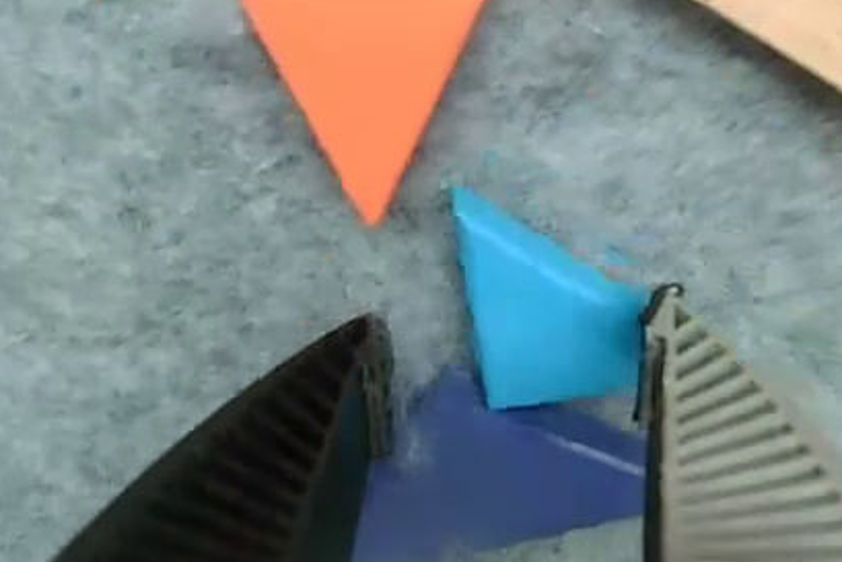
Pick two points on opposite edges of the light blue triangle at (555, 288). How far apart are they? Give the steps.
Physical size ≈ 2.0 cm
Edges: (467, 301), (614, 281)
Apparent size = √((614 - 467)² + (301 - 281)²) = 148 px
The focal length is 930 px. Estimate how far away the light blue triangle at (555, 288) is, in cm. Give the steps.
Depth = focal length × physical size / apparent size = 930 × 2.0 / 148 = 12.6 cm
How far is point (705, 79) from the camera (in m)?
0.115
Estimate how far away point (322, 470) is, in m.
0.100
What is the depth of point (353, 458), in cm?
11.5
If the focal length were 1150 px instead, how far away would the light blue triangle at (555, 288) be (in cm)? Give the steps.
Depth = focal length × physical size / apparent size = 1150 × 2.0 / 148 = 15.5 cm
